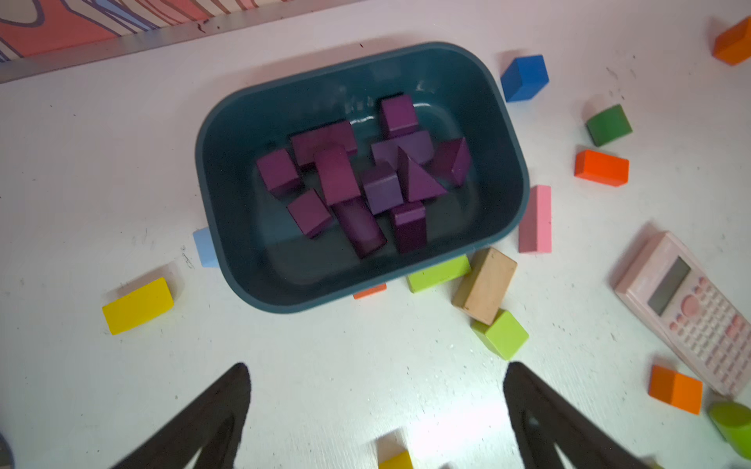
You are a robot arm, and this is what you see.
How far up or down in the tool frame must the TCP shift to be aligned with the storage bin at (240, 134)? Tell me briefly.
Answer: You'd move 55 mm up.
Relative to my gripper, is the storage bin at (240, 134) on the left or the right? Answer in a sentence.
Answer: For alignment with the storage bin at (240, 134), the direction of travel is left.
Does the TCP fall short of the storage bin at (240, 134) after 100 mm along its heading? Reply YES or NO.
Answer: YES
